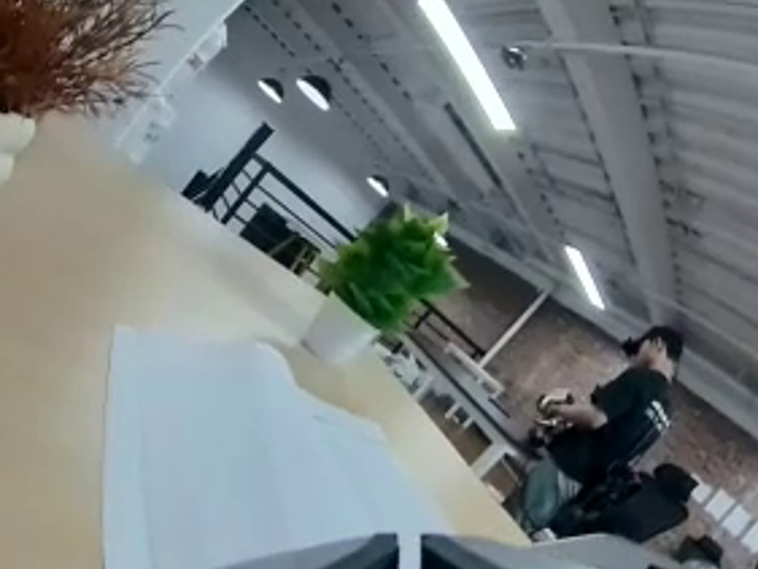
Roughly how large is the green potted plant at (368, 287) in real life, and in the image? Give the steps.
Physical span ≈ 26.9 cm
Opposite edges: (306, 332), (444, 233)
Apparent span = √((444 - 306)² + (332 - 233)²) = 170 px
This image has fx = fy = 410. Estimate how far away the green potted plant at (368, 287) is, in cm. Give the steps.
Distance = focal length · physical span / apparent span = 410 · 26.9 / 170 = 64.9 cm
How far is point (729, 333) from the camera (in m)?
3.510
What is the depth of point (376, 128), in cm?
513.0
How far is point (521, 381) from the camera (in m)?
4.478
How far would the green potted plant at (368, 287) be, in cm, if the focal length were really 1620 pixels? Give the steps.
Distance = focal length · physical span / apparent span = 1620 · 26.9 / 170 = 256.3 cm
